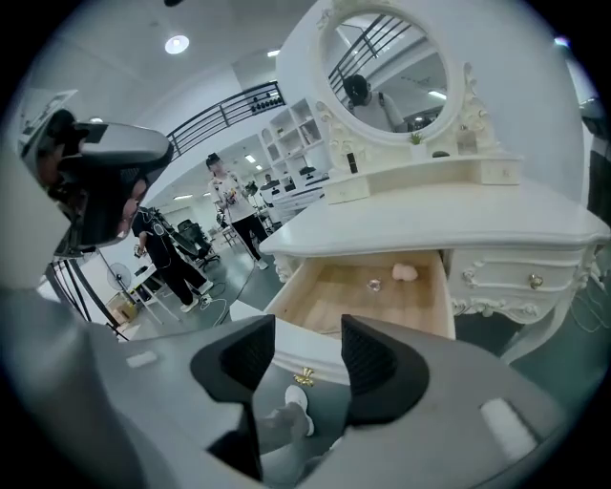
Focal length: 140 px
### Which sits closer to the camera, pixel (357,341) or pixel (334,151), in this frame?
pixel (357,341)

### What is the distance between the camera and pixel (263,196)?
302.6 cm

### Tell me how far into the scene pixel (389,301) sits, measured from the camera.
26.5 cm

